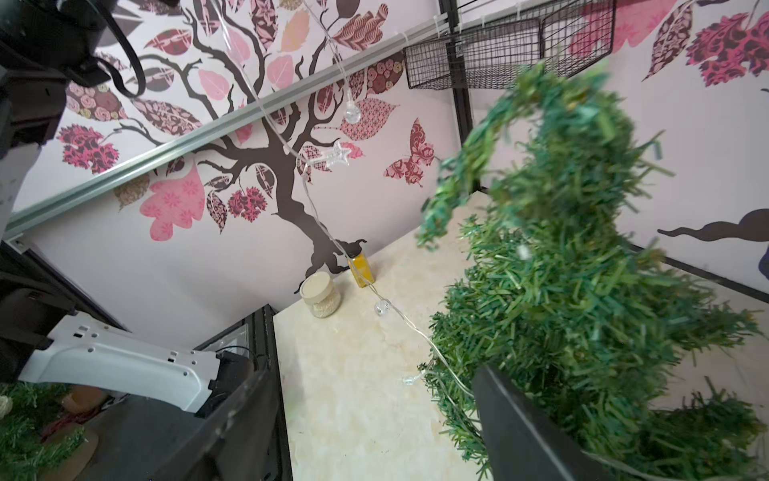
For alignment with the tree at (567, 309), is a rightward move of the end effector required?
Answer: yes
